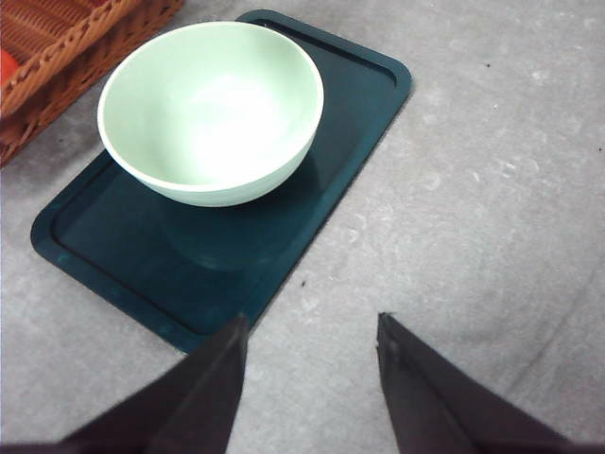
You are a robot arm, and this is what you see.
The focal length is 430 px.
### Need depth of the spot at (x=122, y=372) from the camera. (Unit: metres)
approx. 0.245 metres

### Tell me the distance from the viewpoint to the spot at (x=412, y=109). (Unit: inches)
approx. 13.1 inches

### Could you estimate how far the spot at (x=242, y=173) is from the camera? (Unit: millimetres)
approx. 297 millimetres

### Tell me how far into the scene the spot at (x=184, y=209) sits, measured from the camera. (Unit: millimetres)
approx. 290 millimetres

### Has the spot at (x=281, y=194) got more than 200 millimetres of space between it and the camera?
yes

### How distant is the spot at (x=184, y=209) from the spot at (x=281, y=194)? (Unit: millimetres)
approx. 66 millimetres

